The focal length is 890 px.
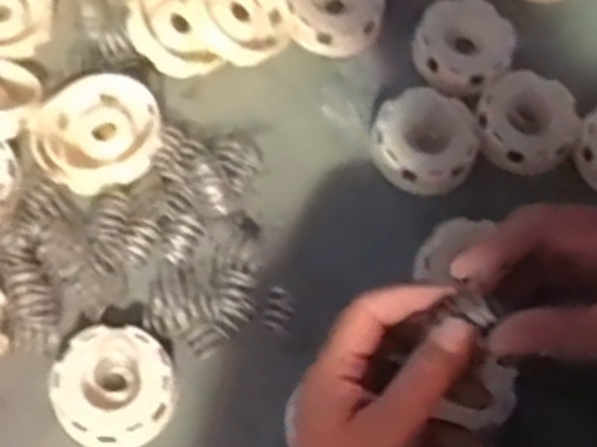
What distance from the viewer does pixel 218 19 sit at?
581 mm

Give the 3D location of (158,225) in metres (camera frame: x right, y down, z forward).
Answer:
(-0.083, 0.001, 0.532)

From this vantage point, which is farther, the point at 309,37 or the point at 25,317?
the point at 309,37

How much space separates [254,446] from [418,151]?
0.209 metres

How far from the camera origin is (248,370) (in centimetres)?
49.7

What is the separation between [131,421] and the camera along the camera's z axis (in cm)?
48.2

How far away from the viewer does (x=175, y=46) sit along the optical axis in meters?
0.574

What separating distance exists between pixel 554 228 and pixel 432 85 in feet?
0.719

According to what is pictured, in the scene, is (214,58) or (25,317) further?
(214,58)

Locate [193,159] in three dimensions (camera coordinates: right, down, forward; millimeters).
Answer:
(-64, -38, 544)

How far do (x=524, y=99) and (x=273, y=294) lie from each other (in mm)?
208

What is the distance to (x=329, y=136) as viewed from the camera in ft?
1.898

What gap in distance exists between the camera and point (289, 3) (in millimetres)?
599

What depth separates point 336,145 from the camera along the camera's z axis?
22.64 inches

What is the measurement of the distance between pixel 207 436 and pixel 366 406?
0.124 m

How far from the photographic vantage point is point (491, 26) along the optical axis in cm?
59.7

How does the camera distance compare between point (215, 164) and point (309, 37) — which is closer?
point (215, 164)

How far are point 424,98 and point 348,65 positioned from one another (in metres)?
0.060

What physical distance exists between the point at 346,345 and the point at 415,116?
200mm

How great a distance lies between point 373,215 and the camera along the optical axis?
56.3 cm

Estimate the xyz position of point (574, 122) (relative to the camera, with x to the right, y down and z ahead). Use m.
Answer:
(0.181, -0.066, 0.572)
